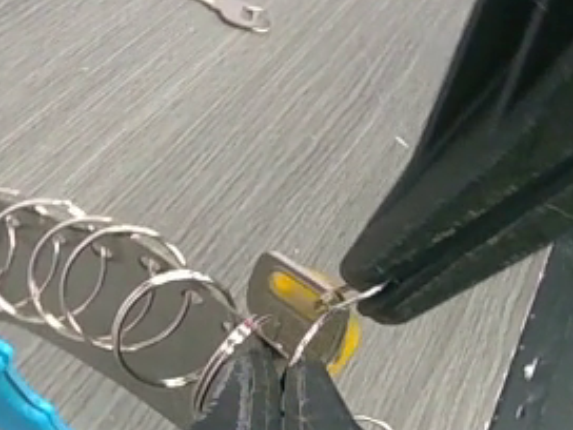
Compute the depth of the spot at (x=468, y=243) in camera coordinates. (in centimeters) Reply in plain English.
The spot at (x=468, y=243) is at a depth of 14.4 centimeters.
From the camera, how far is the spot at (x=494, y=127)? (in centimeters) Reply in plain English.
The spot at (x=494, y=127) has a depth from the camera of 14.6 centimeters.
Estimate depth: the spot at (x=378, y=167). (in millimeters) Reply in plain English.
The depth of the spot at (x=378, y=167) is 416 millimeters.
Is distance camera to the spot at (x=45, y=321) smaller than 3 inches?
no
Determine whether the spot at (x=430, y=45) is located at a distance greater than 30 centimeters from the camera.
yes
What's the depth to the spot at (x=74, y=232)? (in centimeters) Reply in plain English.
From the viewpoint of this photo, the spot at (x=74, y=232) is 15.2 centimeters away.
